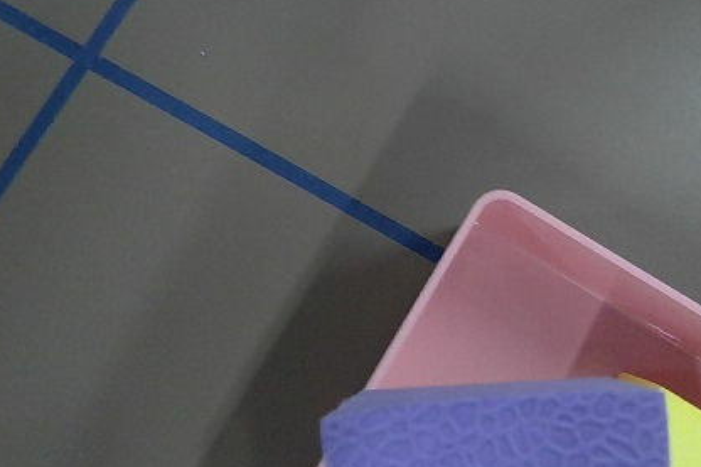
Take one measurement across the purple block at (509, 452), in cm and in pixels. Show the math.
True size ≈ 5.6 cm
Edge pixels: (324, 452), (668, 452)
Size in pixels = 668 − 324 = 344 px
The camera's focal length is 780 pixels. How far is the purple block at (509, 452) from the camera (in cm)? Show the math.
Depth = focal length × true size / size in pixels = 780 × 5.6 / 344 = 12.7 cm
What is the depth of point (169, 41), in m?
0.462
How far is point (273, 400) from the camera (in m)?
0.437
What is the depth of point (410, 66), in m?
0.475
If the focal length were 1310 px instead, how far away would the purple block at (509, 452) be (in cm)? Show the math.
Depth = focal length × true size / size in pixels = 1310 × 5.6 / 344 = 21.3 cm
